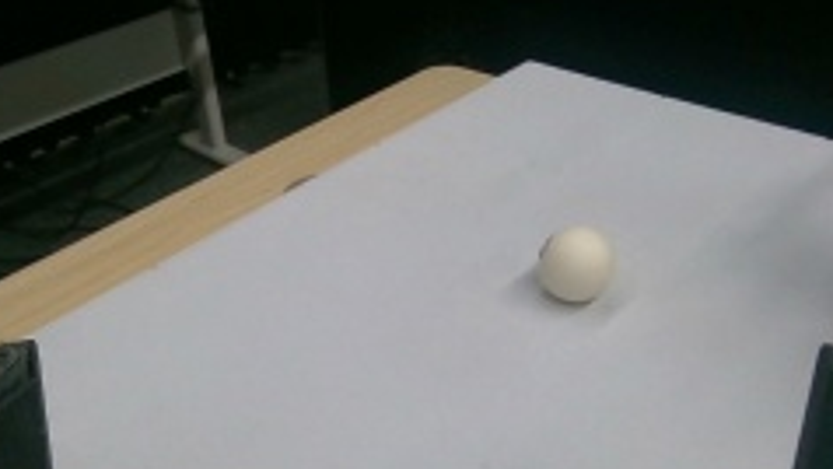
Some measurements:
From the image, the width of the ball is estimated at 0.039 m.
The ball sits 0.393 m from the camera.
